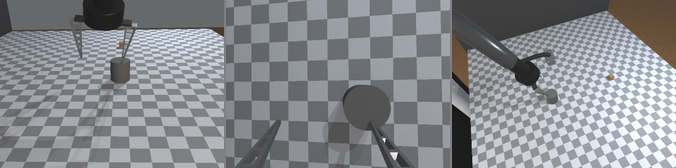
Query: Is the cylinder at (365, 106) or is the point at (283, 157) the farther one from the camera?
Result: the point at (283, 157)
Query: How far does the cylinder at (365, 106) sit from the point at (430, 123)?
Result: 10.8 cm
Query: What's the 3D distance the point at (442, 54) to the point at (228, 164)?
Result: 35.2 cm
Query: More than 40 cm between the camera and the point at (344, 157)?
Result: no
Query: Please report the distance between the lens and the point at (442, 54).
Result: 20.6 cm
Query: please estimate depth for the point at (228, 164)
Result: 20.7 cm
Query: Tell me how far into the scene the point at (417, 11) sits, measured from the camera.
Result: 20.7 cm
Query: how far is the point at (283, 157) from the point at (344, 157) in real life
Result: 9.0 cm
